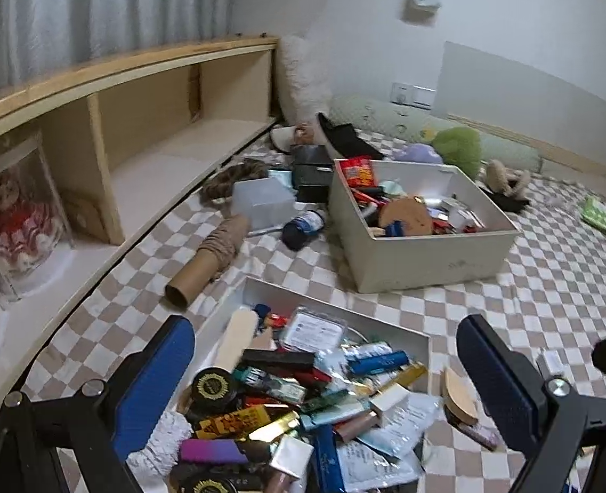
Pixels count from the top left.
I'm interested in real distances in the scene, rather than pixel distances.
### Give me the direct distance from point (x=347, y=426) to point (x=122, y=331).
About 30.5 centimetres

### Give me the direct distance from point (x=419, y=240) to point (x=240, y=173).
About 42.9 centimetres

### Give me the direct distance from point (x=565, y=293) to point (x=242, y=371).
About 64.2 centimetres

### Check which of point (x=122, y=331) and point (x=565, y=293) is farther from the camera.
Point (x=565, y=293)

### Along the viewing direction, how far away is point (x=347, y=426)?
About 28.1 centimetres

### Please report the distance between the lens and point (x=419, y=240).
About 47.1 centimetres

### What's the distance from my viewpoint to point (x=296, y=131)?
About 83.6 centimetres

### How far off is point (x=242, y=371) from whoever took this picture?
About 33.5 centimetres

